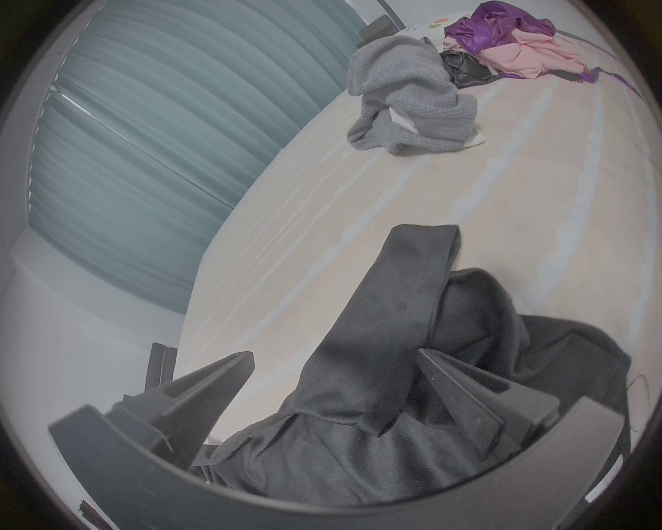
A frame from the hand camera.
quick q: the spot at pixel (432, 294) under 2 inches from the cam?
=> No
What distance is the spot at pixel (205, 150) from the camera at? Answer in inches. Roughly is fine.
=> The camera's distance to the spot at pixel (205, 150) comes out to 37 inches.
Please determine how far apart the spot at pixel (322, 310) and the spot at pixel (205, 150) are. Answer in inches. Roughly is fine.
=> Going straight from the spot at pixel (322, 310) to the spot at pixel (205, 150) covers 56 inches.
